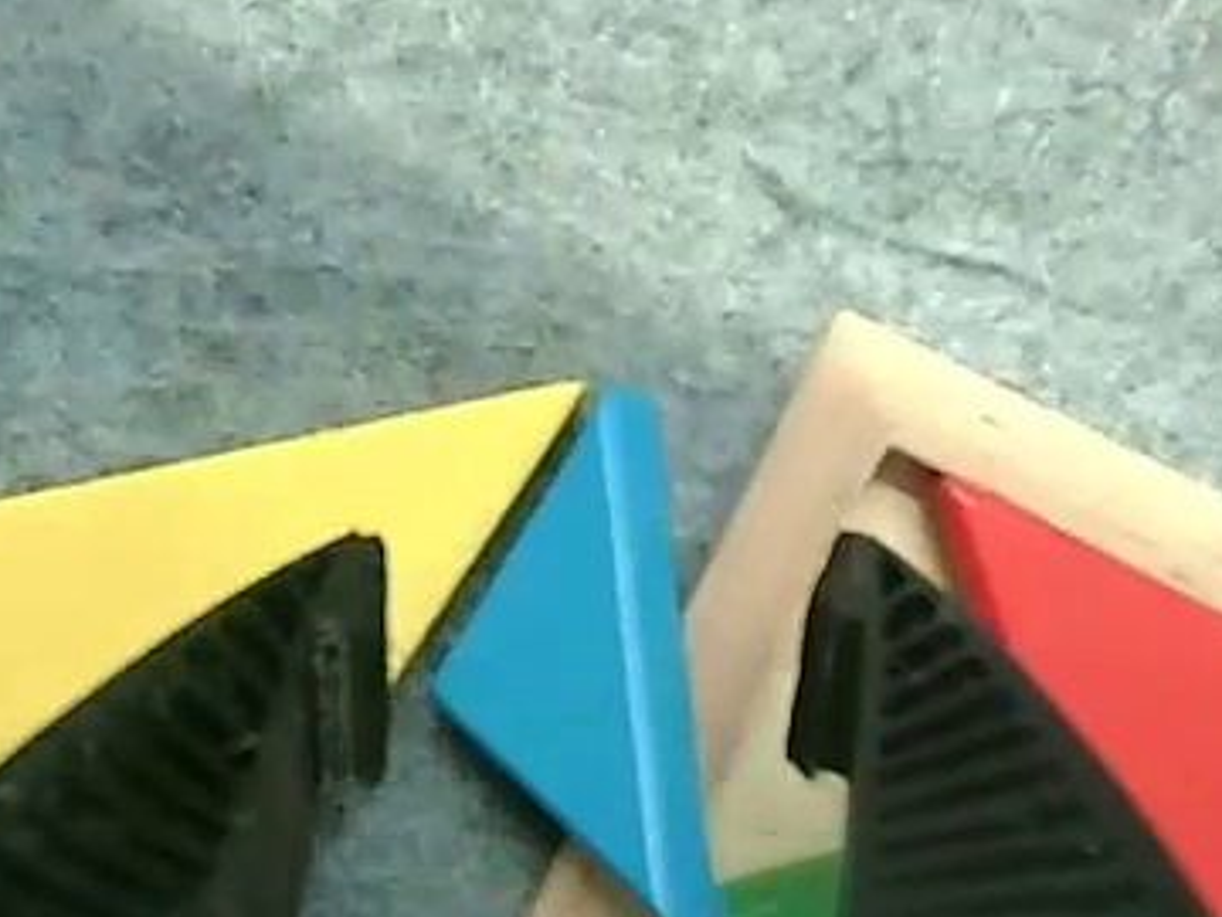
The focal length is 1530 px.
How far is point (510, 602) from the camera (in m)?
0.142
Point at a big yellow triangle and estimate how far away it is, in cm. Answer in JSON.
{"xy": [62, 579], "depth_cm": 14.6}
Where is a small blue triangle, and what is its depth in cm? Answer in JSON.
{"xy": [585, 650], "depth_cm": 13.7}
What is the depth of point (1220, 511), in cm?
13.5
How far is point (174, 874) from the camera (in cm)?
8.4
